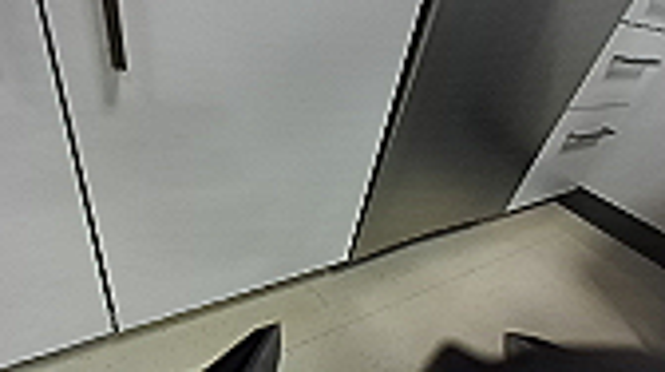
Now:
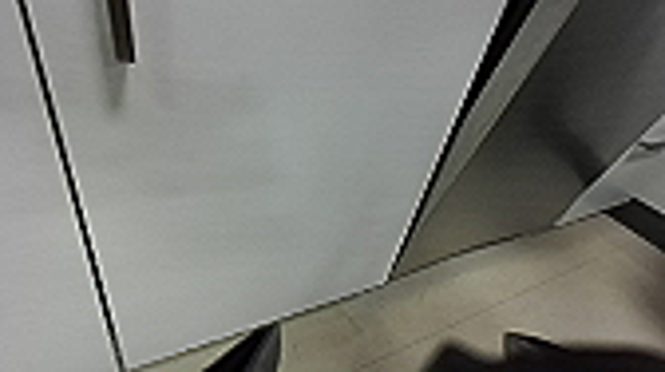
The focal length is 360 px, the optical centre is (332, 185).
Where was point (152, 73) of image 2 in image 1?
[140, 80]
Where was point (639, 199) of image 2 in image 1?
[584, 188]
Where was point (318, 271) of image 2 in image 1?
[284, 247]
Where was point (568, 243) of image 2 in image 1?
[519, 228]
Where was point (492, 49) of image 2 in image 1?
[410, 57]
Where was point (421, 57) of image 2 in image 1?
[351, 64]
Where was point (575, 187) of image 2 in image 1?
[515, 176]
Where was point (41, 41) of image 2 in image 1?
[60, 59]
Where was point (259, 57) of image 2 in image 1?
[220, 67]
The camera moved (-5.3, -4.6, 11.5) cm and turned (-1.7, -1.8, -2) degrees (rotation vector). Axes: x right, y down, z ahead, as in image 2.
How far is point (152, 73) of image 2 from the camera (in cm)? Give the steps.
Match in image 1: (140, 80)
Lens distortion: small
Corrected for the turn = (140, 80) rotated by (1.7, 1.8, 2) degrees = (156, 64)
Disparity in y = 64 − 73 = -9 px, too small to triangulate
Depth by eye ≈ 30.4 cm
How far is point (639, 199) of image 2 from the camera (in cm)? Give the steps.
Match in image 1: (584, 188)
Lens distortion: small
Corrected for the turn = (584, 188) rotated by (1.7, 1.8, 2) degrees = (601, 186)
Disparity in x = 601 − 639 = -38 px
Pixels from centre = 601 − 332 = 269 px
Depth = (focal length × move right − pixels from centre × move ahead) ÷ disparity = (360 × (-5.3) − 269 × 11.5) ÷ (-38) = (-1908 − 3093.5) ÷ (-38) = -5001.5 ÷ (-38) = 131.6 cm
